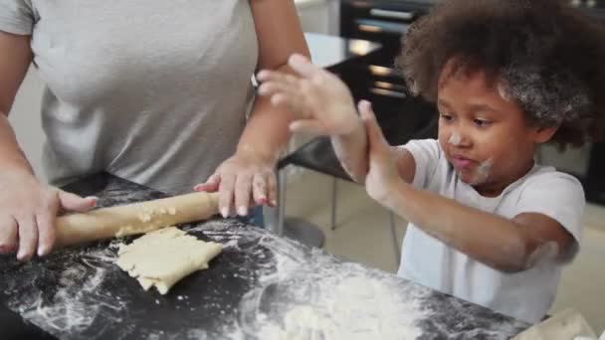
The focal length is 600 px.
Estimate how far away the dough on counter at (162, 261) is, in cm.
82.9
